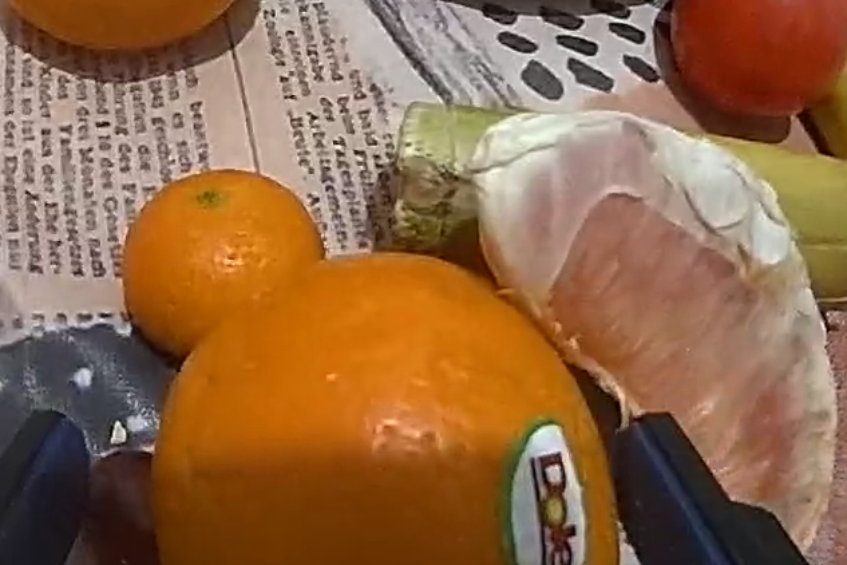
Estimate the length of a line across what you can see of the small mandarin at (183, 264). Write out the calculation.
Real size ≈ 3.2 cm
Edges: (124, 306), (289, 189)
Size in the image = √((289 - 124)² + (306 - 189)²) = 202 px
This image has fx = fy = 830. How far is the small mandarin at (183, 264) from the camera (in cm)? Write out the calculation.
Depth = focal length · real size / size in the image = 830 · 3.2 / 202 = 13.1 cm
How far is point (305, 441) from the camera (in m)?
0.09
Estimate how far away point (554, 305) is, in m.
0.10
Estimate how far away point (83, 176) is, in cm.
15.2
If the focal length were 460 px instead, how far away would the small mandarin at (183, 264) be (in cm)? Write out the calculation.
Depth = focal length · real size / size in the image = 460 · 3.2 / 202 = 7.3 cm
